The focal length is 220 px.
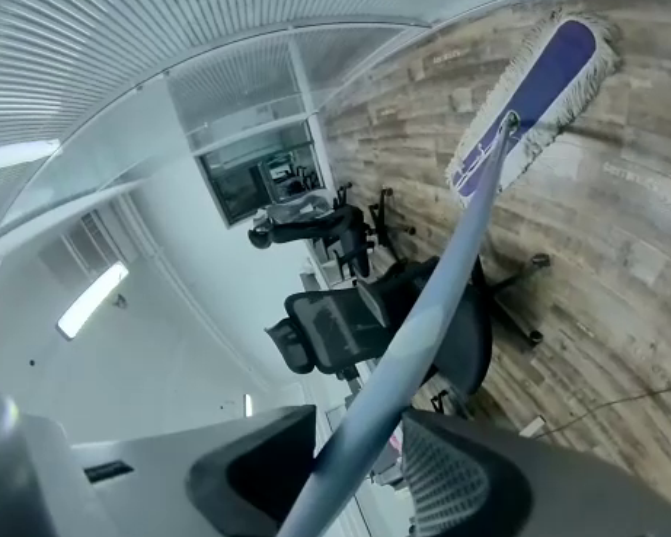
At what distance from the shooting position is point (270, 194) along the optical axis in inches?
153.08

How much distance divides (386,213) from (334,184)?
188.3 centimetres

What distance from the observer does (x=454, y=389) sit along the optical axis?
6.256ft

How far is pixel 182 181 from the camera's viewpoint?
10.024 ft

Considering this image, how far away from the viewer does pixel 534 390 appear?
0.866 metres

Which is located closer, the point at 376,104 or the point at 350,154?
the point at 376,104

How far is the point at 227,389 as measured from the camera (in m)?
4.015

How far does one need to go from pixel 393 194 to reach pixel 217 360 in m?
4.608

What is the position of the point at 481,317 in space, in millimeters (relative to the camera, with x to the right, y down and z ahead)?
(499, 158, 646)

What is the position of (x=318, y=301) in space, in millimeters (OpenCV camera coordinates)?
(-88, 165, 1084)

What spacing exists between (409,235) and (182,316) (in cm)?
420.5

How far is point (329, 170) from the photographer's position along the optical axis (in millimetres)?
3714

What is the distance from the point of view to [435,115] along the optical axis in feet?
3.505

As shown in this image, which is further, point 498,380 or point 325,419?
point 325,419

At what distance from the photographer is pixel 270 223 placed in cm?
276.9

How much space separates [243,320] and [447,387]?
3.892 metres

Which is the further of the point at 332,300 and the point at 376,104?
the point at 376,104
